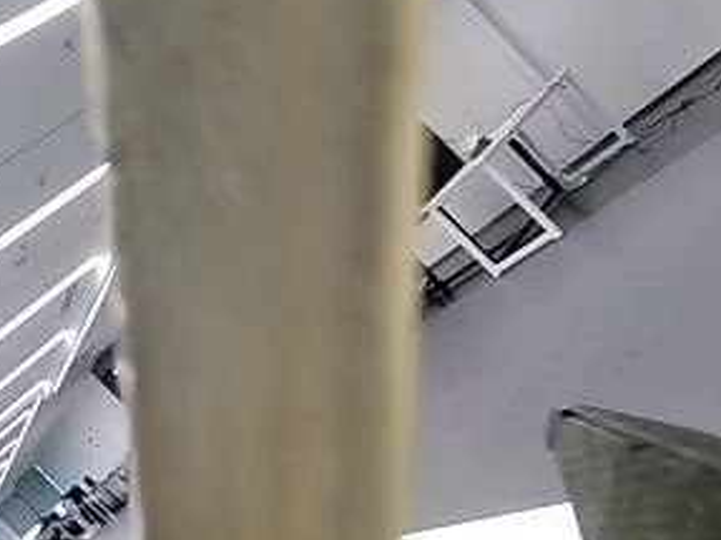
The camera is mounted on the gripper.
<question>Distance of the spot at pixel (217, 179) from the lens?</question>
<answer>5.2 centimetres</answer>
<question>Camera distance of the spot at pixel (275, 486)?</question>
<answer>5.6 centimetres</answer>
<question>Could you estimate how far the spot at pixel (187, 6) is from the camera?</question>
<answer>5.4 centimetres</answer>
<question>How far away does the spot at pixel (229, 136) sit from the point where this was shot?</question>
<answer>5.4 centimetres</answer>
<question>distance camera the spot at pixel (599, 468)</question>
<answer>9.1 centimetres</answer>
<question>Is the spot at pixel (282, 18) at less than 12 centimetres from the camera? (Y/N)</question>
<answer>Y</answer>
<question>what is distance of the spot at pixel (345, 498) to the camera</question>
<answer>5.8 centimetres</answer>
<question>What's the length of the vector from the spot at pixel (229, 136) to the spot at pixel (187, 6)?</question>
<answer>0.9 centimetres</answer>
